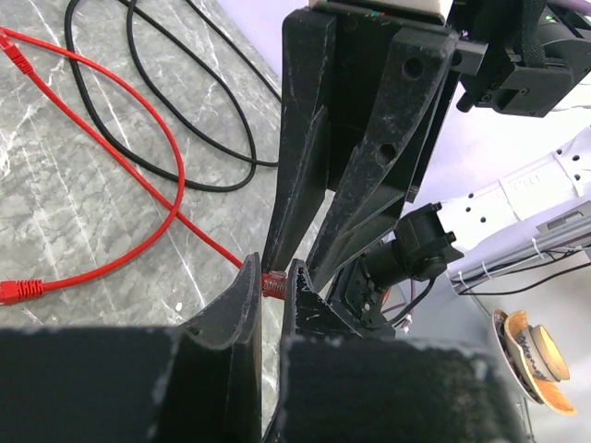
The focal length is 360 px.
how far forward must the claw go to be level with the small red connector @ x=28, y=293 Estimated 3.3 cm.
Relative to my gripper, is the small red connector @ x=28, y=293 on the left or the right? left
